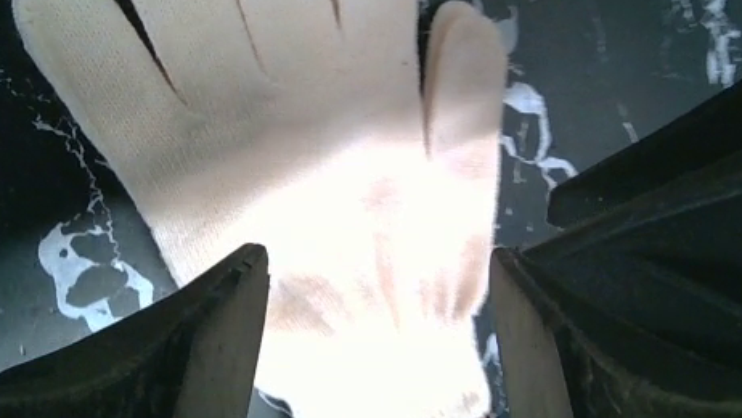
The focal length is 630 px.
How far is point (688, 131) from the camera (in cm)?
17.1
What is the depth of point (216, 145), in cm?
19.1
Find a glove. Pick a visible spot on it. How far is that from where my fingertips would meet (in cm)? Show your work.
Where the fingertips would meet: at (378, 260), depth ≈ 14.9 cm
Glove: at (273, 126), depth ≈ 19.7 cm
Forward = object depth - fingertip depth = 19.7 - 14.9 = 4.8 cm
Right of the fingertips ≈ -3.3 cm
Down from the fingertips ≈ -3.6 cm
Straight-line distance = √(forward² + right² + down²) = √(4.8² + (-3.3)² + (-3.6)²) = 6.8 cm
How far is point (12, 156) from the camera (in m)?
0.174
